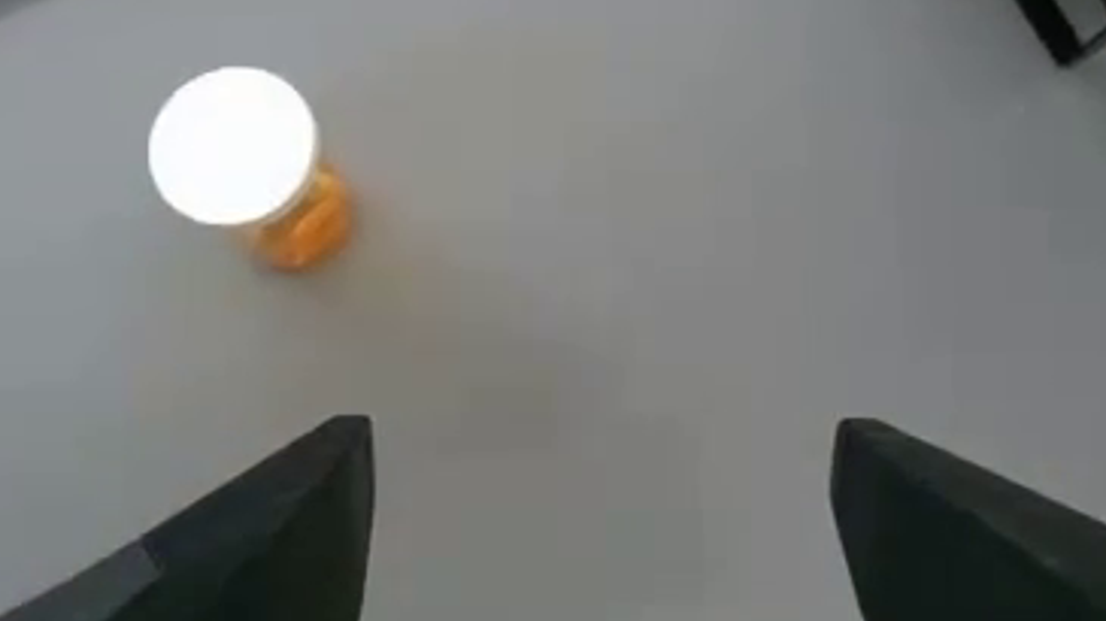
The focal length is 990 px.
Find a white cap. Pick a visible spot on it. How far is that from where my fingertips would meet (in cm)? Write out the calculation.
Where the fingertips would meet: pixel (608, 459), depth ~ 11.0 cm
White cap: pixel (237, 137), depth ~ 26.1 cm
Ahead = object depth - fingertip depth = 26.1 - 11.0 = 15.1 cm
Right of the fingertips ~ -8.5 cm
Down from the fingertips ~ -5.9 cm
Straight-line distance = sqrt(ahead**2 + right**2 + down**2) = sqrt(15.1**2 + (-8.5)**2 + (-5.9)**2) = 18.3 cm
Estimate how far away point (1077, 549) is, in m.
0.073
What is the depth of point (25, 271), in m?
0.327
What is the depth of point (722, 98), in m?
0.327
